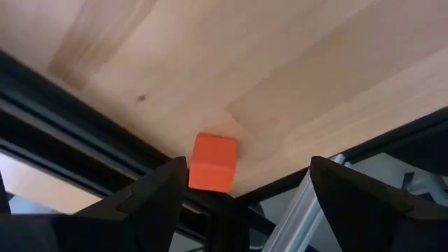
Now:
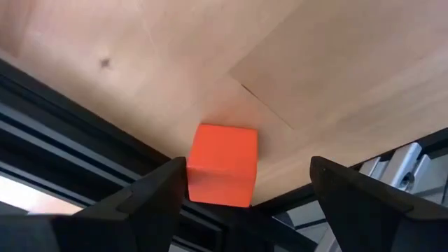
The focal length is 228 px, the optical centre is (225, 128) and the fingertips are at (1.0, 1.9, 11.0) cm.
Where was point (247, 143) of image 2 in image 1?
[231, 151]
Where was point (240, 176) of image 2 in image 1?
[226, 172]
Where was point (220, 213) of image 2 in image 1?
[209, 202]
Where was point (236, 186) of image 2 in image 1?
[223, 179]
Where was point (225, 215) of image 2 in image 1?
[213, 203]
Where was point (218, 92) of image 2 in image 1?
[216, 119]
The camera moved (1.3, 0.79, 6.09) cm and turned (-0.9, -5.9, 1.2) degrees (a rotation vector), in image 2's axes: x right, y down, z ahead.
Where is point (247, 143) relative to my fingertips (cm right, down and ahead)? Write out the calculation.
Match in image 1: (231, 151)
Lens distortion: small
With the camera's turn undone = (231, 151) rotated by (0.9, 5.9, -1.2) degrees = (255, 147)
Disparity in x = 255 − 247 = 8 px, too small to triangulate
Depth ≈ 11.6 cm
Right of the camera = (x − centre x) × depth ÷ focal length = (247 − 225) × 11.6 ÷ 228 = 1.1 cm
Down from the camera = (y − centre y) × depth ÷ focal length = (143 − 128) × 11.6 ÷ 228 = 0.8 cm
Offset = (right, down, depth) − fingertips = (1.1, 0.8, 11.6) − (1.0, 1.9, 11.0) = (0.1, -1.1, 0.6) cm
Between the fingers? maybe
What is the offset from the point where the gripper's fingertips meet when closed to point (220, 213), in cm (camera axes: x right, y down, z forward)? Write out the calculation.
Match in image 1: (209, 202)
Lens distortion: small
With the camera's turn undone = (209, 202) rotated by (0.9, 5.9, -1.2) degrees = (234, 198)
Disparity in y = 198 − 213 = -15 px
Pixels from centre = 198 − 128 = 70 px
Depth = (focal length × move down − pixels from centre × move ahead) ÷ disparity = (228 × 0.79 − 70 × 6.09) ÷ (-15) = (180.12 − 426.3) ÷ (-15) = -246.18 ÷ (-15) = 16.4 cm
Right of the camera = (x − centre x) × depth ÷ focal length = (220 − 225) × 16.4 ÷ 228 = -0.4 cm
Down from the camera = (y − centre y) × depth ÷ focal length = (213 − 128) × 16.4 ÷ 228 = 6.1 cm
Offset = (right, down, depth) − fingertips = (-0.4, 6.1, 16.4) − (1.0, 1.9, 11.0) = (-1.4, 4.2, 5.4) cm
Between the fingers? no
